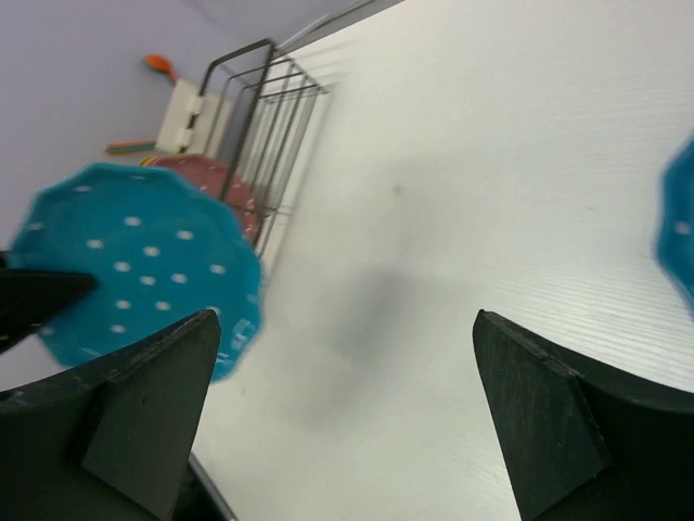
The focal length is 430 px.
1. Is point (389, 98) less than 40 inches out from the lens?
Yes.
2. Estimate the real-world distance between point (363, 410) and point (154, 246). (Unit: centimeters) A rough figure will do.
Approximately 25 centimeters.
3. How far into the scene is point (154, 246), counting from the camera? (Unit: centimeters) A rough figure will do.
Depth: 34 centimeters.
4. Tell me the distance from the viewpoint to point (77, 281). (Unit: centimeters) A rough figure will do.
33 centimeters or so.
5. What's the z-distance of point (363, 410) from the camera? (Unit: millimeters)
It's roughly 421 millimeters from the lens.
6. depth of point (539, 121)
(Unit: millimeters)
I'd estimate 355 millimeters.
